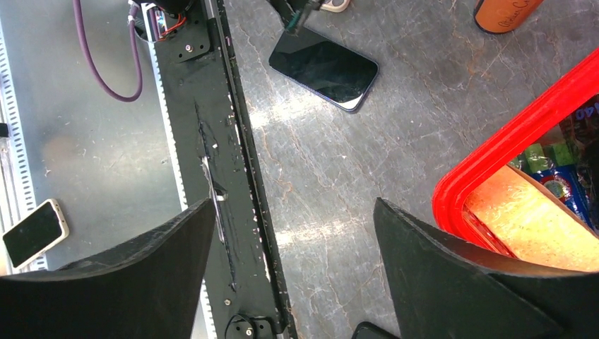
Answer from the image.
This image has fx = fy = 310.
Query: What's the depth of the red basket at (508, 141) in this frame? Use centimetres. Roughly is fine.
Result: It's roughly 14 cm from the lens.
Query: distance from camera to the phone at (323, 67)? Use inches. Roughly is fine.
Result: About 16 in.
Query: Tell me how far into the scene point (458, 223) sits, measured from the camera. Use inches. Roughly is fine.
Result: It's about 6 in away.
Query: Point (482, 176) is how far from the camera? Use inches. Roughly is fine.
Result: Around 6 in.
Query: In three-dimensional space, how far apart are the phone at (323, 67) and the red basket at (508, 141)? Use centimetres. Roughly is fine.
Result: Somewhere around 30 cm.
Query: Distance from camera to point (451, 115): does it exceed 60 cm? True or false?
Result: False
